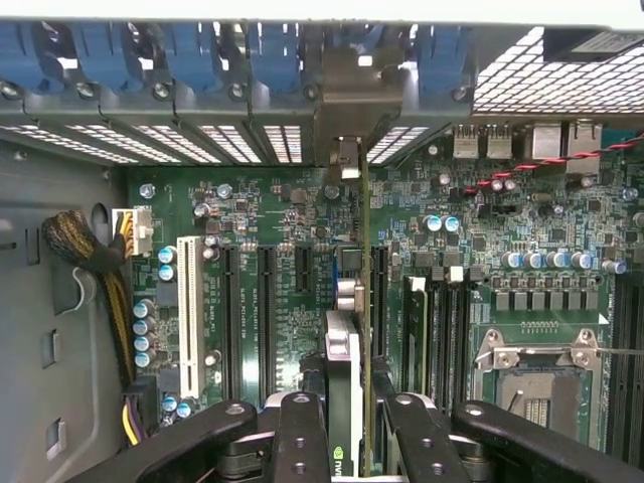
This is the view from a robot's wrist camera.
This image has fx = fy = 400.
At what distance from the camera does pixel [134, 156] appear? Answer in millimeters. That's 180 mm.
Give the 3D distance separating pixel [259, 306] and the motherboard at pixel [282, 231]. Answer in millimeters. Just about 43 mm.
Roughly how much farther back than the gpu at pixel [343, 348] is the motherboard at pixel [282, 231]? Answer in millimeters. by 75 mm
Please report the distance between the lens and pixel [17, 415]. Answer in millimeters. I'd estimate 141 mm.
